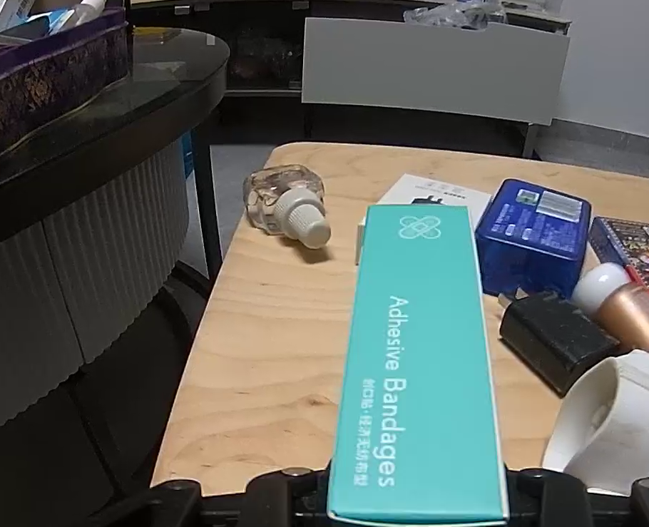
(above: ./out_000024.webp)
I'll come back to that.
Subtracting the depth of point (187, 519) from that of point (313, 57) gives 104.7 cm.
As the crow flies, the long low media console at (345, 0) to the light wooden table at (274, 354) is 113.7 cm.
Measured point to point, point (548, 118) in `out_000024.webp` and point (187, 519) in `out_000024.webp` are 126.4 cm apart.
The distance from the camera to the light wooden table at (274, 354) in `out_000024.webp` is 22.9 cm.
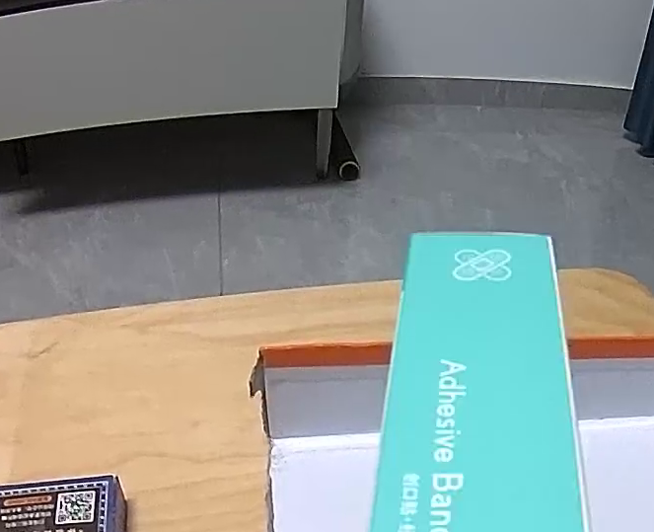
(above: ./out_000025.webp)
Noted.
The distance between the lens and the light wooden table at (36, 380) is 34.2 cm.
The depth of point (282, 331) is 37.0 cm.
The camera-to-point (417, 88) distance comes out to 165.0 cm.
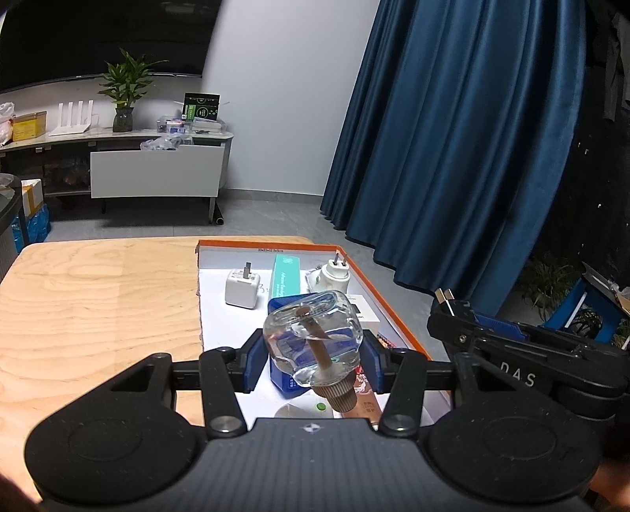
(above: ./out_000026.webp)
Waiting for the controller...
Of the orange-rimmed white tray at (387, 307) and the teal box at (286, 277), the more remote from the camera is the orange-rimmed white tray.
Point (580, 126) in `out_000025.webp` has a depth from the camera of 162.4 cm.
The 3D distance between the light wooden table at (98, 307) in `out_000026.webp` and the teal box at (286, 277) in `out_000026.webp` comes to 23.8 cm.
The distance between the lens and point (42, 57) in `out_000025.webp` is 103.8 cm.
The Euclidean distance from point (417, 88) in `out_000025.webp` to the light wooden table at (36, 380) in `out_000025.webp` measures 142.7 cm.
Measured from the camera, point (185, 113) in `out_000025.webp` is 113.5 cm away.
